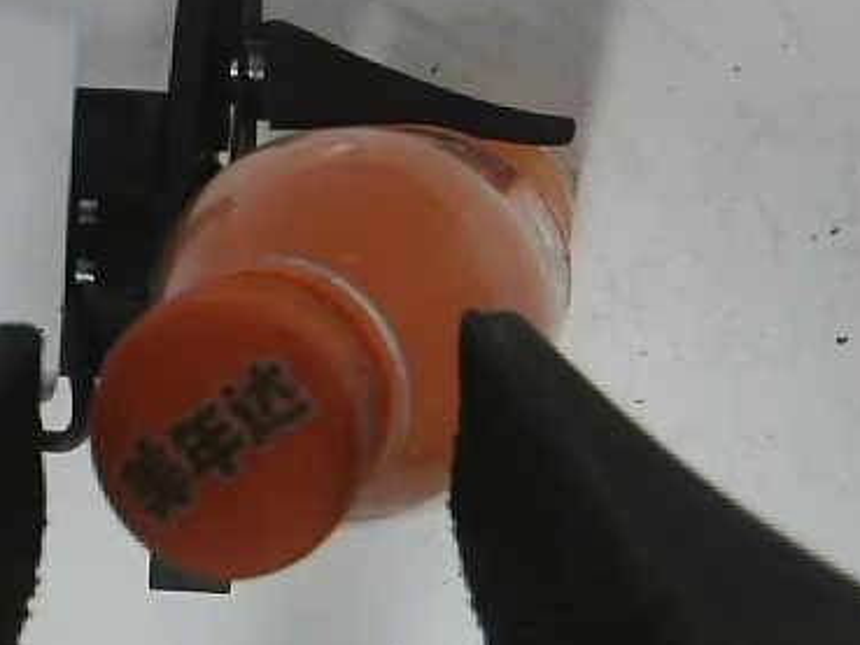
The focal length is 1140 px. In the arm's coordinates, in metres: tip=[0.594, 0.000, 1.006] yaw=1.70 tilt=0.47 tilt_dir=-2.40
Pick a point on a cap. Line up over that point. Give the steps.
Cap: at (229, 434)
Where the gripper would land: (251, 410)
Offset right in the picture: about 0.001 m
Offset up in the picture: about 0.002 m
Picture right, in the arm's axes = (cos(yaw), sin(yaw)) = (cos(1.70), sin(1.70)) = (-0.129, 0.992)
Picture up, in the arm's axes = (-sin(yaw), cos(yaw)) = (-0.992, -0.129)
Move = offset right * picture right + offset up * picture up = 0.001 * (-0.129, 0.992) + 0.002 * (-0.992, -0.129) = (-0.002, 0.001) m
New position = tip + move = (0.594, 0.000) + (-0.002, 0.001) = (0.592, 0.001) m
Length of the move = sqrt((-0.002)^2 + 0.001^2) = 0.002 m
Lined up before the move (within 0.02 m)? 0.002 < 0.02, so yes
